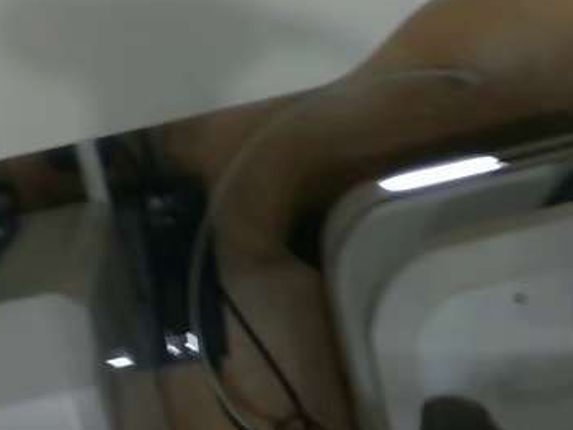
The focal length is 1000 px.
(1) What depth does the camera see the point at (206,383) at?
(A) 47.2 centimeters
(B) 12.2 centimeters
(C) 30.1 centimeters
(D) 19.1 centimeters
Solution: (A) 47.2 centimeters
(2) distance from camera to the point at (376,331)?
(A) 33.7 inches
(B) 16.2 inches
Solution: (B) 16.2 inches
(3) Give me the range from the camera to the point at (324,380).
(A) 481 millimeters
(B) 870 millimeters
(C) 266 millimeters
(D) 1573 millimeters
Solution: (A) 481 millimeters
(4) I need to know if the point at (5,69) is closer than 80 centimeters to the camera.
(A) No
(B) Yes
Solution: (B) Yes
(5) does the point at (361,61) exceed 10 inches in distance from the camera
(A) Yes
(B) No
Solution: (A) Yes
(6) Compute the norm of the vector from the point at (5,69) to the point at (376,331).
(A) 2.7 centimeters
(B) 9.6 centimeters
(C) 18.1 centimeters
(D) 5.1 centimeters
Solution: (C) 18.1 centimeters
